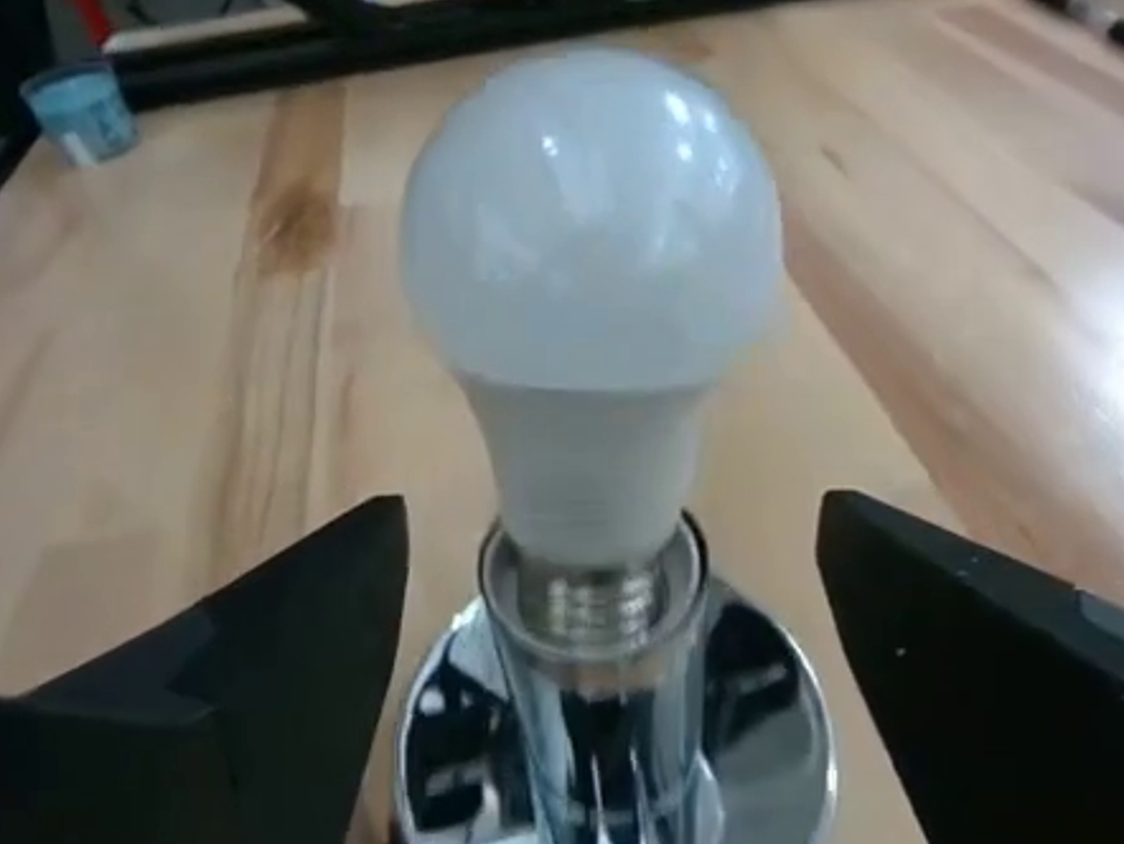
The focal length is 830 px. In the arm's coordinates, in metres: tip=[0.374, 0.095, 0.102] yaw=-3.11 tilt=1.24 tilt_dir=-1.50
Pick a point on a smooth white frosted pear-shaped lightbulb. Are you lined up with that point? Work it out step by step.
Smooth white frosted pear-shaped lightbulb: at (593, 217)
Going straight down, the gripper lands at: (644, 529)
Error right in the image: about -0.002 m
Error up in the image: about 0.001 m
Image right, in the arm's axes = (cos(yaw), sin(yaw)) = (cos(-3.11), sin(-3.11)) = (-1.000, -0.032)
Image up, in the arm's axes = (-sin(yaw), cos(yaw)) = (0.032, -1.000)
Move = error right * image right + error up * image up = -0.002 * (-1.000, -0.032) + 0.001 * (0.032, -1.000) = (0.002, -0.001) m
Goal = tip + move = (0.374, 0.095) + (0.002, -0.001) = (0.376, 0.094) m
Distance to move = sqrt(0.002^2 + (-0.001)^2) = 0.002 m
Lined up (within 0.02 m)? 0.002 < 0.02, so yes
